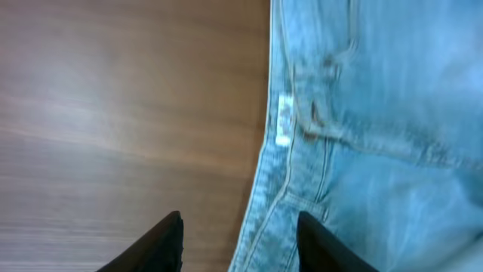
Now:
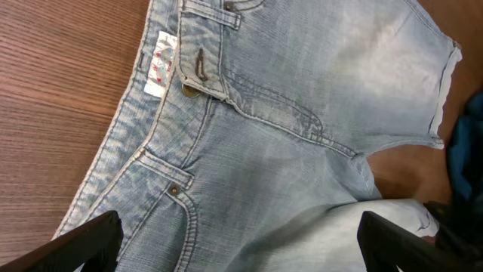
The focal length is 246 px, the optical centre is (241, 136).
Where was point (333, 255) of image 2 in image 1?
out of view
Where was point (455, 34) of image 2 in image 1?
out of view
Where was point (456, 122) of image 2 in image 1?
out of view
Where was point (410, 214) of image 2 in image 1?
out of view
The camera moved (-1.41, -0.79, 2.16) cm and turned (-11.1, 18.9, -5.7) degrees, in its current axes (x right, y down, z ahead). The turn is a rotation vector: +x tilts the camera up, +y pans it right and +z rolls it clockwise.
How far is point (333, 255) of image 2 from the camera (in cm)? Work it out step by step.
In image 1: out of view, so can't triangulate
Depth by eye: about 30.7 cm
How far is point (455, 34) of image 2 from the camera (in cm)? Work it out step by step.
In image 1: out of view, so can't triangulate
Depth by eye: about 44.7 cm
